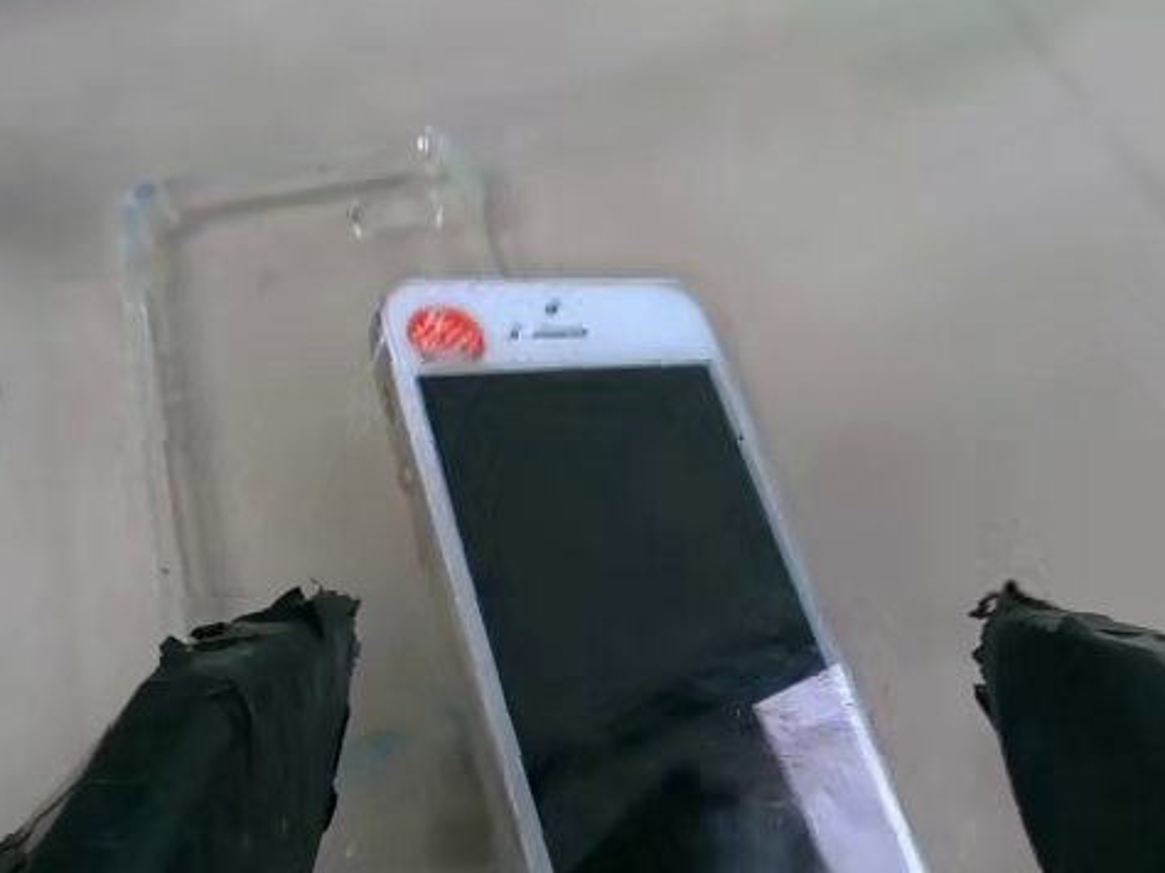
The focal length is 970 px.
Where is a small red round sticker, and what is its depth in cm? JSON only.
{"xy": [443, 330], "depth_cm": 13.6}
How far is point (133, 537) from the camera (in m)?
0.15
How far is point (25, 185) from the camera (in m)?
0.17
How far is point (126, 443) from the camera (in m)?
0.15
